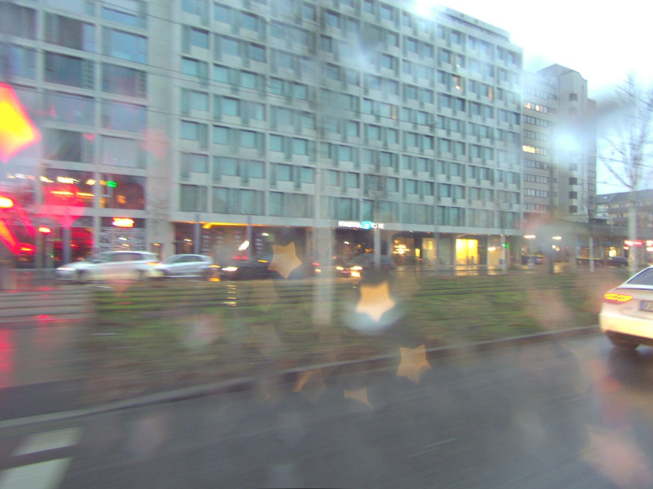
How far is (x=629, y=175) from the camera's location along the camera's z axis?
11626 mm

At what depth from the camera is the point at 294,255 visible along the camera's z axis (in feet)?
21.4

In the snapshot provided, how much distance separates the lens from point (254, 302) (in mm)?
9502

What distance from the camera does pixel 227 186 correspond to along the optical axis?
125 feet

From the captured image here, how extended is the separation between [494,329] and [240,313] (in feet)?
15.7

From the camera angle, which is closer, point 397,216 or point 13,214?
point 13,214

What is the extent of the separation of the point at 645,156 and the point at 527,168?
77.9m

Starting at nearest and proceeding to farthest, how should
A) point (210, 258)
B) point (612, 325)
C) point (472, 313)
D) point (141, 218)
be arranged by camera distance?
point (612, 325)
point (472, 313)
point (210, 258)
point (141, 218)

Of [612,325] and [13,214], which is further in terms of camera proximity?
[13,214]

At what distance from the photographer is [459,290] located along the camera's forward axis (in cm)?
1314

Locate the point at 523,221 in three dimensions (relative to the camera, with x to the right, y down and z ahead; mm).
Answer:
(28755, -3236, 60660)

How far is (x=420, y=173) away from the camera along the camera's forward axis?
51.0 meters

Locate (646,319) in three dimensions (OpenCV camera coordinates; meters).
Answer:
(3.88, 0.88, 5.10)

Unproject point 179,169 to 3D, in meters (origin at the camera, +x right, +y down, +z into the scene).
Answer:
(-13.30, -6.54, 35.63)

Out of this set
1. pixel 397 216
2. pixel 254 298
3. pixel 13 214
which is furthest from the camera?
pixel 397 216

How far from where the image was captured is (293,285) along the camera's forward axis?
14.5 m

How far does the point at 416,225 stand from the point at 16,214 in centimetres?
4278

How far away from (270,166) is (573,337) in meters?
36.8

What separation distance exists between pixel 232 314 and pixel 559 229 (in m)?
67.6

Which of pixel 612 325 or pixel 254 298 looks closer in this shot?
pixel 612 325

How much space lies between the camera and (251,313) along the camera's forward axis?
8219 mm

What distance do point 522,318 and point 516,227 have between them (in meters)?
57.8

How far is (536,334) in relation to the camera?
6900 millimetres
